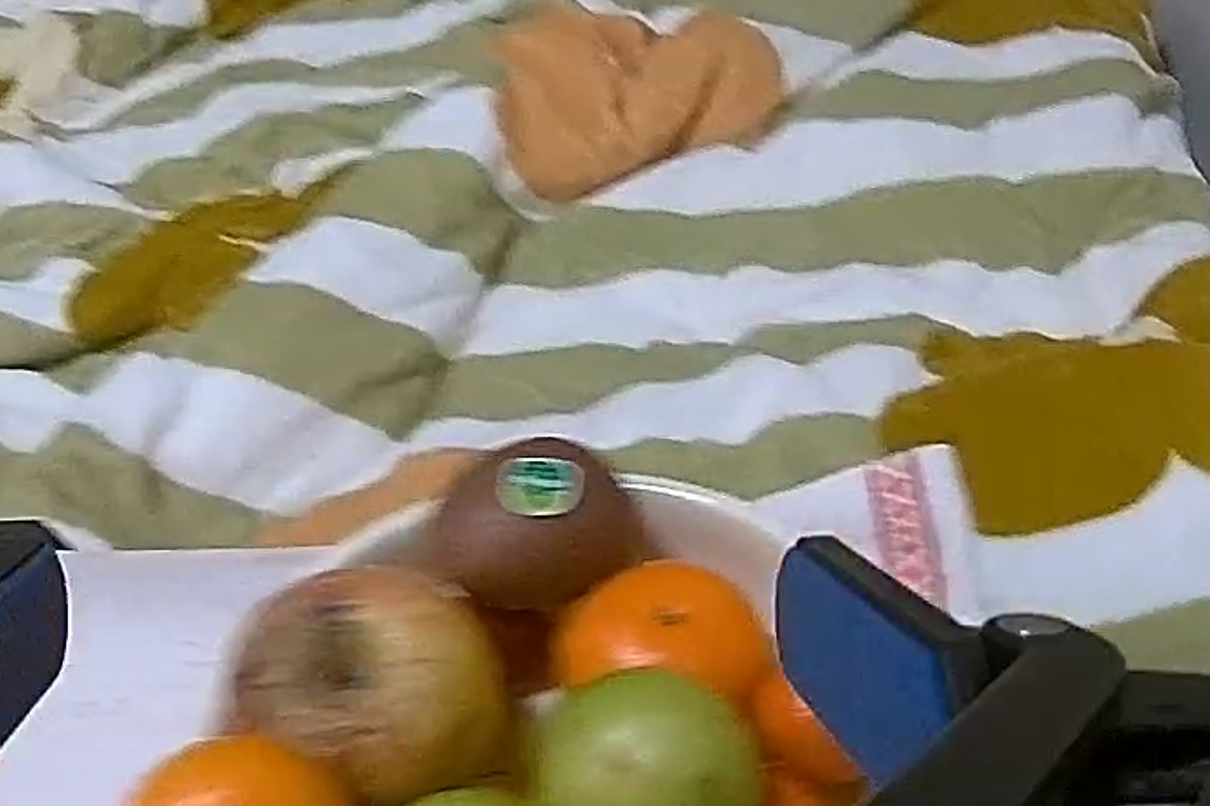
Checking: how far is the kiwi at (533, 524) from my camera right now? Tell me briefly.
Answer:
13.7 inches.
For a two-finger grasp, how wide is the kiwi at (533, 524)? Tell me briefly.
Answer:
About 2.1 inches across.
